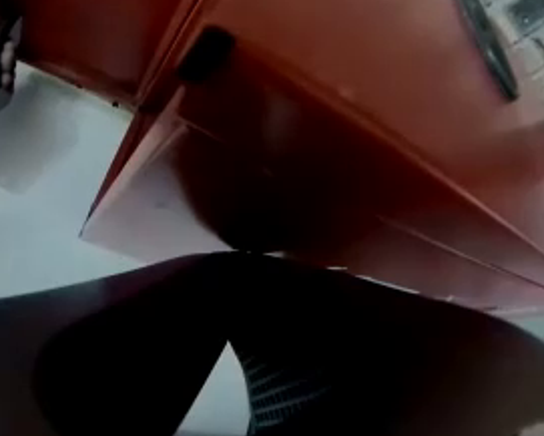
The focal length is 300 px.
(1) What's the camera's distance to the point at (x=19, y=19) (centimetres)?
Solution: It's roughly 19.0 centimetres from the lens.
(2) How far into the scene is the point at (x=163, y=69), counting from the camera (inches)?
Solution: It's roughly 10.3 inches from the lens.
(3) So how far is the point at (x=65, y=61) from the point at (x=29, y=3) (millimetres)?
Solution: ~91 millimetres
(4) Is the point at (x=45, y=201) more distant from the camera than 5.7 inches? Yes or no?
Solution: yes
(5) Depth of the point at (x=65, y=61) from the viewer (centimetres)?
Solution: 28.9 centimetres or so.
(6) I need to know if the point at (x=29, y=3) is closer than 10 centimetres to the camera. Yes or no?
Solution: no
